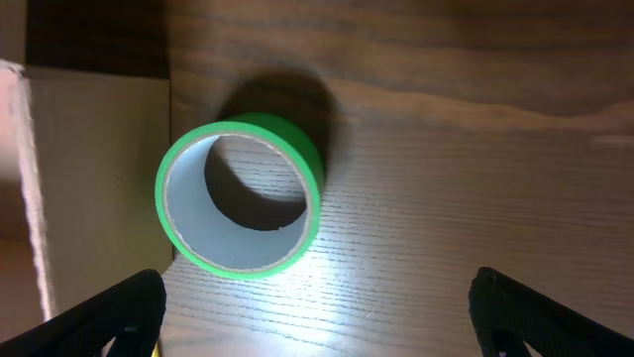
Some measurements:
Q1. How far forward is the green tape roll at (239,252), measured from the fingertips along where the gripper points?
A1. To be level with the green tape roll, the gripper must still advance 8.9 cm.

Q2. Should the hand be moved left or right to match up with the green tape roll?
A2. The green tape roll is positioned to the gripper's left.

